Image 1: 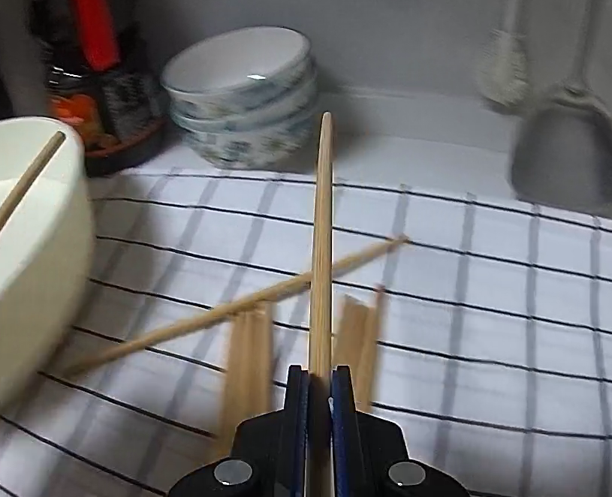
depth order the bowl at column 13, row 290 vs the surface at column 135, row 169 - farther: The surface at column 135, row 169.
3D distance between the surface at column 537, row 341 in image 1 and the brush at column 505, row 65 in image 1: 9.0 inches.
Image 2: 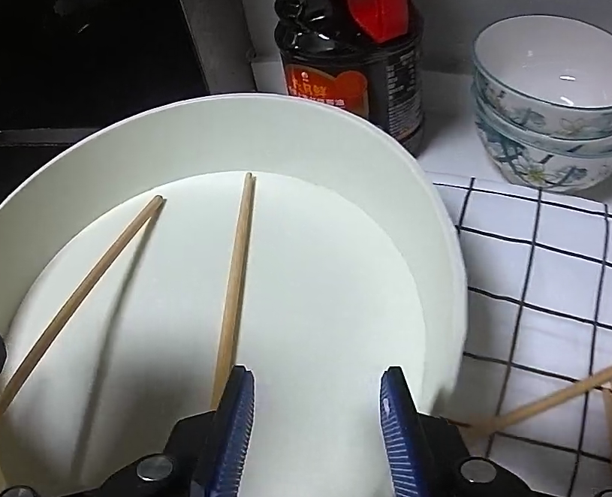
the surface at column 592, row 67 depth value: 9.6 inches.
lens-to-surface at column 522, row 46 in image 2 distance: 10.5 inches.
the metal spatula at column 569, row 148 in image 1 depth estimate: 11.5 inches.
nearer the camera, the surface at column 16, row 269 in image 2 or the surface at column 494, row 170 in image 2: The surface at column 16, row 269 in image 2.
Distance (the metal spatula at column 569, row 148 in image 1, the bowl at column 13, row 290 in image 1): 14.3 inches.
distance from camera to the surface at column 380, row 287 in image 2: 9.4 inches.
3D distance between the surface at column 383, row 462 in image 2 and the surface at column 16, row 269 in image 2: 10.3 inches.
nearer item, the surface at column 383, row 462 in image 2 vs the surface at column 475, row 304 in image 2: The surface at column 383, row 462 in image 2.
